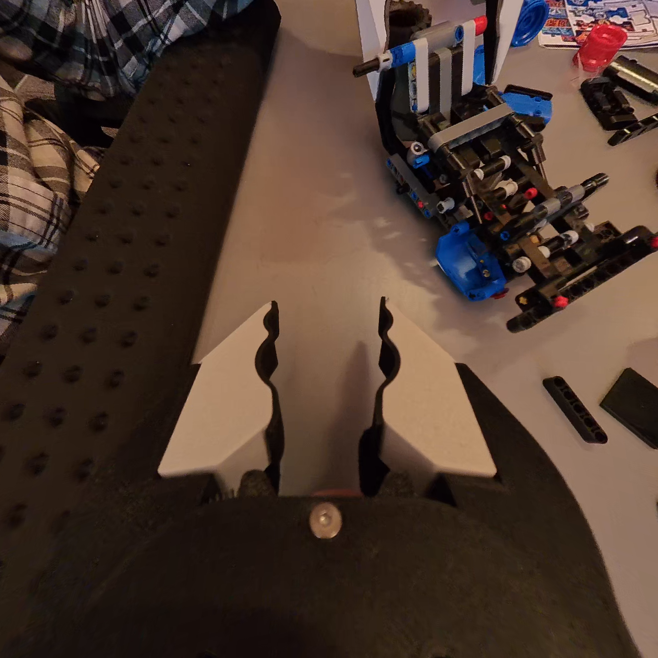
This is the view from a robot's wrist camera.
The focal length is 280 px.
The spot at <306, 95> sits 25.3 cm from the camera.
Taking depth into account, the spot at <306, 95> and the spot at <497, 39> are 16.1 cm apart.
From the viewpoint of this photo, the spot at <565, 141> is 23.1 cm away.
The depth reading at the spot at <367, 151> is 22.9 cm.
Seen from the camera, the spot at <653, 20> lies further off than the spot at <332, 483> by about 13.3 cm.
